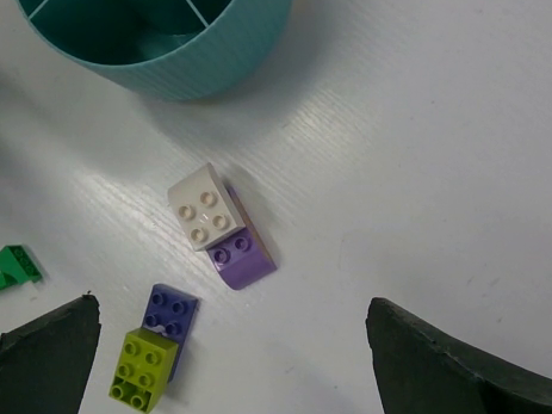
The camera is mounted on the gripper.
**Question:** Would the lime-green brick at [147, 358] have a bigger row number than the green brick at [14, 263] in an image array where row 0 is the top?
**Answer:** Yes

**Question:** Suppose someone rolled the green brick at [14, 263] directly at the purple-and-lime lego at [171, 310]. Would it head toward the right or left of the photo?
**Answer:** Right

**Question:** If a sheet were pulled sideways across the picture so it covered the green brick at [14, 263] before the lime-green brick at [147, 358], which side would it come from, left or right?
**Answer:** Left

